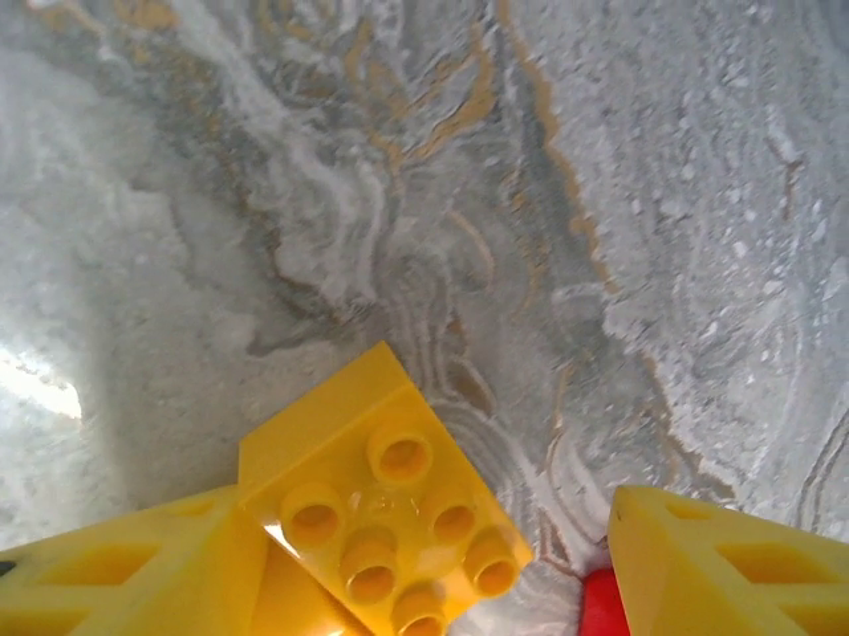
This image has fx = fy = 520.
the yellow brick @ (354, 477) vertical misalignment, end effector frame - 0.6 inches up
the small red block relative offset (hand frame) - 1.6 inches to the right, then 1.8 inches down, then 0.5 inches forward
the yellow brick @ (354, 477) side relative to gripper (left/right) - left
